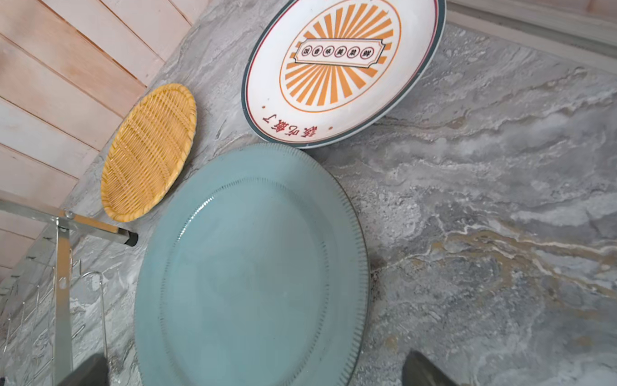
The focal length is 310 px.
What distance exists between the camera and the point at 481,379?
0.562ft

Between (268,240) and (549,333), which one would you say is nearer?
(549,333)

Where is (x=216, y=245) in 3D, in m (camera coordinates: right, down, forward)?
(-0.089, 0.047, 0.279)

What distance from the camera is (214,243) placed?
28.0 cm

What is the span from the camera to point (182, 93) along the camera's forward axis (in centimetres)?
35.7

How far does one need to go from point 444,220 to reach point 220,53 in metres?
0.33

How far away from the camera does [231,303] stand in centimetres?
25.0

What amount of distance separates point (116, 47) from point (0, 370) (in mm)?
491

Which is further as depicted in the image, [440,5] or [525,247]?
[440,5]

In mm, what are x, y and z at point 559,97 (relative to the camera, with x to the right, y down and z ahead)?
(140, -51, 204)

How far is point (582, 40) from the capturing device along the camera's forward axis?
248 millimetres

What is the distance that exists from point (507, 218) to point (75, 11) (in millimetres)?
527

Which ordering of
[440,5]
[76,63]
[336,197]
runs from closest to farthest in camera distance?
[336,197] < [440,5] < [76,63]

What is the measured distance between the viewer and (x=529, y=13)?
0.913ft

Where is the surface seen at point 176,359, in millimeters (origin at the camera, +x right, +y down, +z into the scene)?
(-117, 138, 251)

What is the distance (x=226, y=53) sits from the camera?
1.247 ft

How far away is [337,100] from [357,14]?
8.4cm

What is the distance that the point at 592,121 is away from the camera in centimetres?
19.3

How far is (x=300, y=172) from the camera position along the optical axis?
24.3cm

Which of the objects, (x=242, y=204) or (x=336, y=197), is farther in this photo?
(x=242, y=204)

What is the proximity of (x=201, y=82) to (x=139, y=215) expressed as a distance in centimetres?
18.2

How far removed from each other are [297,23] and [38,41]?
14.22 inches

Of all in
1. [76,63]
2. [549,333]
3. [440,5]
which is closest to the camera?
[549,333]
